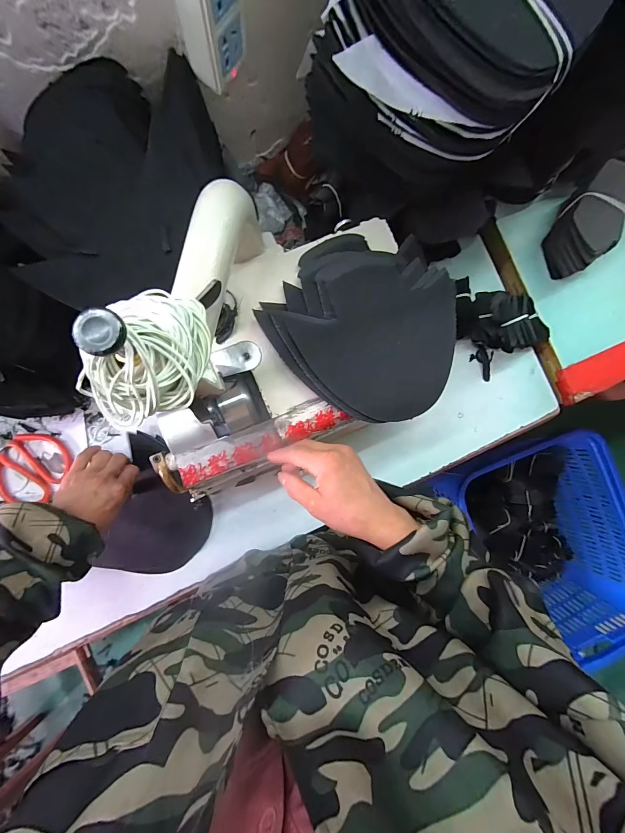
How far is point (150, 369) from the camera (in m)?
0.17
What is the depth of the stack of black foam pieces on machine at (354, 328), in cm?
38.9
